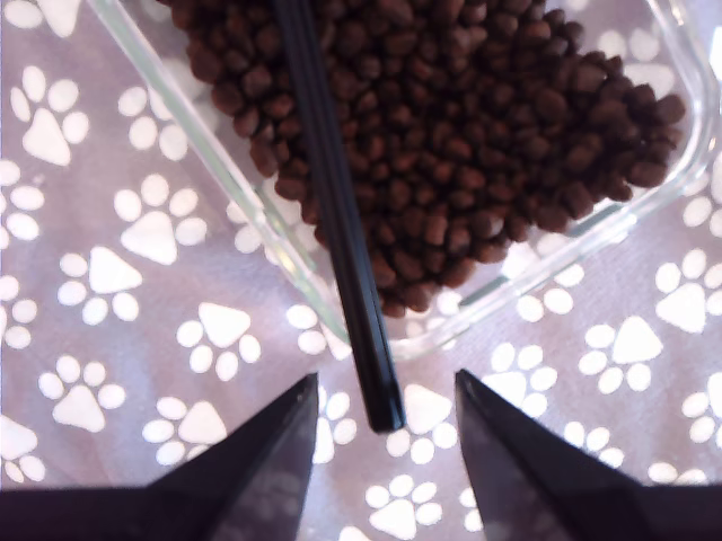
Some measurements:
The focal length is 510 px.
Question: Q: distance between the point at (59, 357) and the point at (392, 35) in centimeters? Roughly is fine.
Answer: 17 cm

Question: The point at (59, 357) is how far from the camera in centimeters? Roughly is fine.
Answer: 20 cm

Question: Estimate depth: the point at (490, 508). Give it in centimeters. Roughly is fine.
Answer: 10 cm

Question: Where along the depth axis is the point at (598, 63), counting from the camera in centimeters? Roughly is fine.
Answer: 15 cm

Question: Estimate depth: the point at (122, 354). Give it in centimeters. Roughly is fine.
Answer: 20 cm

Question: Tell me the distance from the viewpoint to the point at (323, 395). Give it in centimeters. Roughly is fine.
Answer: 21 cm

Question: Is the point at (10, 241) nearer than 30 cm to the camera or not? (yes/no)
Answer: yes

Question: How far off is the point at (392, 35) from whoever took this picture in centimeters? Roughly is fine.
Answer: 14 cm

